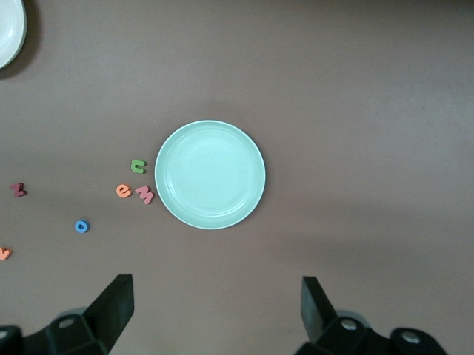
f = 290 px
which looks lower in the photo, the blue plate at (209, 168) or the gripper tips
the gripper tips
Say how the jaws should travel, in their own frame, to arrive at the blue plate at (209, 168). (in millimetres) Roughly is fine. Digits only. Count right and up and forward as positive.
[-39, 36, 373]
